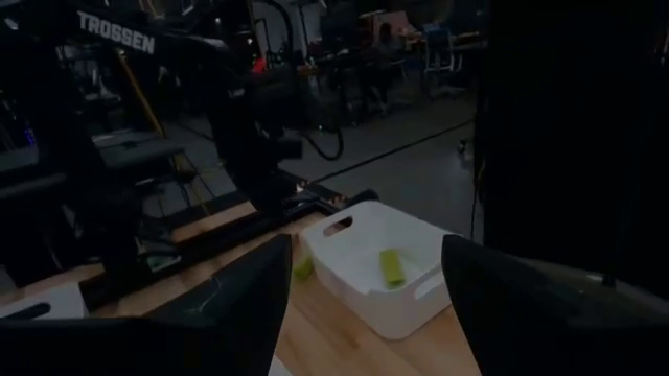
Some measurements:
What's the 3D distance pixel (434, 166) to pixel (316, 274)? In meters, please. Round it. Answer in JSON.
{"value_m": 2.8}
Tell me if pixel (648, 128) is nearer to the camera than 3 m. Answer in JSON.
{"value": true}
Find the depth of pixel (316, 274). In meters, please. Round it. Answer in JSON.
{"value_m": 0.5}
